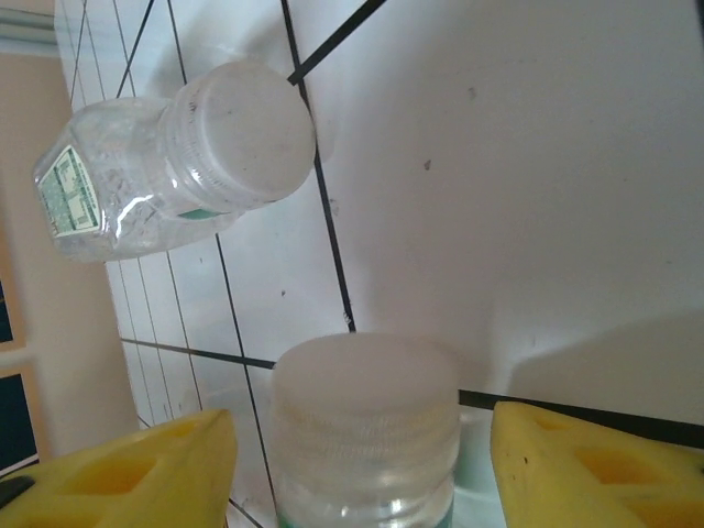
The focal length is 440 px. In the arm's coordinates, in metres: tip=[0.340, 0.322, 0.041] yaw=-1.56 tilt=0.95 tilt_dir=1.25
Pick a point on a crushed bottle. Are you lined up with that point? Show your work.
Crushed bottle: at (143, 176)
Where the gripper would land, going straight down: (361, 429)
Error right in the picture: about -0.087 m
Error up in the picture: about 0.055 m
Picture right, in the arm's axes = (cos(yaw), sin(yaw)) = (cos(-1.56), sin(-1.56)) = (0.011, -1.000)
Picture up, in the arm's axes = (-sin(yaw), cos(yaw)) = (1.000, 0.011)
Move = error right * picture right + error up * picture up = -0.087 * (0.011, -1.000) + 0.055 * (1.000, 0.011) = (0.054, 0.088) m
Target = tip + move = (0.340, 0.322) + (0.054, 0.088) = (0.394, 0.410) m
Distance to move = sqrt(0.054^2 + 0.088^2) = 0.103 m
Lined up (within 0.02 m)? 0.103 >= 0.02, so no
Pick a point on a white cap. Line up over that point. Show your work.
White cap: at (363, 396)
Where the gripper would land, going straight down: (361, 429)
Error right in the picture: about -0.002 m
Error up in the picture: about 0.005 m
Picture right, in the arm's axes = (cos(yaw), sin(yaw)) = (cos(-1.56), sin(-1.56)) = (0.011, -1.000)
Picture up, in the arm's axes = (-sin(yaw), cos(yaw)) = (1.000, 0.011)
Move = error right * picture right + error up * picture up = -0.002 * (0.011, -1.000) + 0.005 * (1.000, 0.011) = (0.005, 0.002) m
Target = tip + move = (0.340, 0.322) + (0.005, 0.002) = (0.345, 0.324) m
Distance to move = sqrt(0.005^2 + 0.002^2) = 0.005 m
Already lined up (within 0.02 m)? 0.005 < 0.02, so yes
